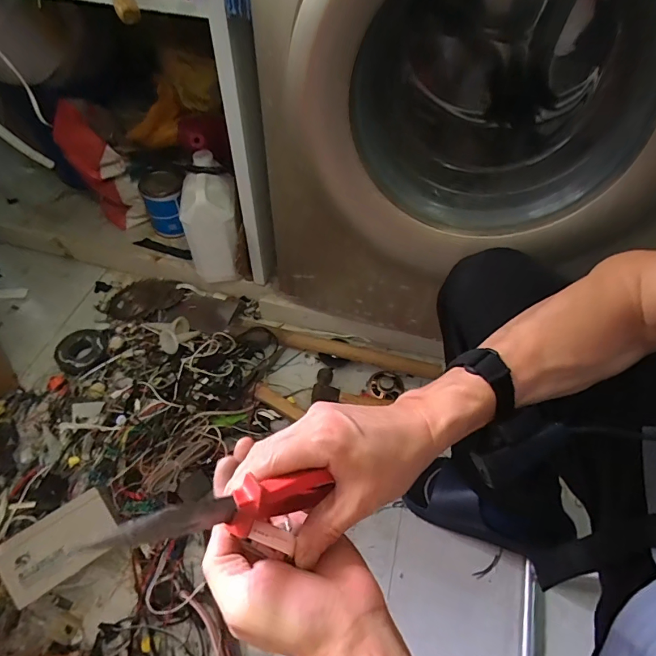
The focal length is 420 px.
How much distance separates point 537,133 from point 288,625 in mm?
978

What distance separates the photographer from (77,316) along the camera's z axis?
97.3 cm

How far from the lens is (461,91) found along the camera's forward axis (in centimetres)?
89.8

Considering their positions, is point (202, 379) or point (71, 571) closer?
point (71, 571)

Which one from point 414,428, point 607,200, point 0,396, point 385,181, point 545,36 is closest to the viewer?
point 414,428

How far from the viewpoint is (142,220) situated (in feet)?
3.327

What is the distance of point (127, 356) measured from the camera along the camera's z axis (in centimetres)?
87.0

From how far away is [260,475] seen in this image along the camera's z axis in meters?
0.264

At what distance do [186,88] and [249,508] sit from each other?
913mm

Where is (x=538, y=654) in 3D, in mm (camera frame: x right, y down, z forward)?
(318, 492, 627)

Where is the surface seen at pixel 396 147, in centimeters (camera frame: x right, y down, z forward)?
(10.1, -26.7, 61.9)

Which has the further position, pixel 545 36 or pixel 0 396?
pixel 0 396

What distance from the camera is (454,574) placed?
68.6 cm

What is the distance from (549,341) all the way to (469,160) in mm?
776

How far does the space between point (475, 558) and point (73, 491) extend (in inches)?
26.90

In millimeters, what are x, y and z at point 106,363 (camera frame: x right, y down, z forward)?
(-454, 74, 870)

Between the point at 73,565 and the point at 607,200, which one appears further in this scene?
the point at 73,565

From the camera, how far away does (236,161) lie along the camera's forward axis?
2.308 feet

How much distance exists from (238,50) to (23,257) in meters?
0.855

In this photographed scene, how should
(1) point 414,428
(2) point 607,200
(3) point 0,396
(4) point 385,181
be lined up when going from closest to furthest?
(1) point 414,428, (2) point 607,200, (4) point 385,181, (3) point 0,396

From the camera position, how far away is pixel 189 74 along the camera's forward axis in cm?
86.2

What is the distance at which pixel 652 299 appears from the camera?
316 mm

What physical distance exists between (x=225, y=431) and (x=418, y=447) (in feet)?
1.842
